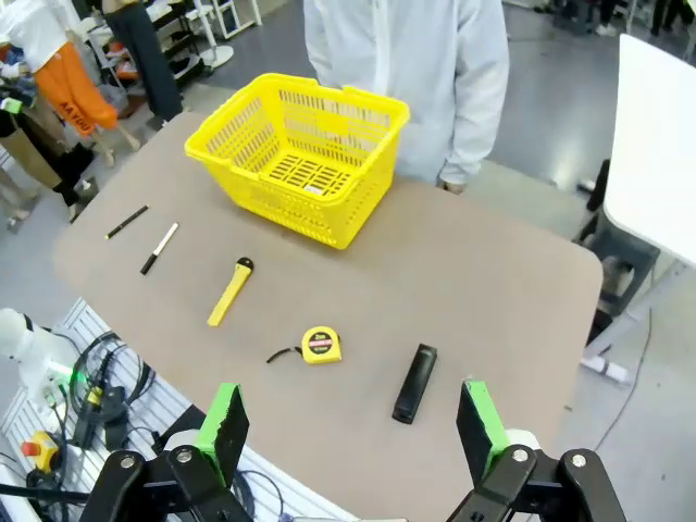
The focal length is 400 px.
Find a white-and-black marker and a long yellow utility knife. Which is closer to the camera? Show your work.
White-and-black marker: at (165, 239), depth ≈ 79.7 cm
Long yellow utility knife: at (245, 266), depth ≈ 72.0 cm
Comparison: 72.0 < 79.7
Closer: long yellow utility knife
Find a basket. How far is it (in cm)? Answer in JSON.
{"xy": [300, 151], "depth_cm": 86.7}
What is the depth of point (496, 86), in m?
0.764
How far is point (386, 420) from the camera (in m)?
0.563
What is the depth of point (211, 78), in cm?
288.0
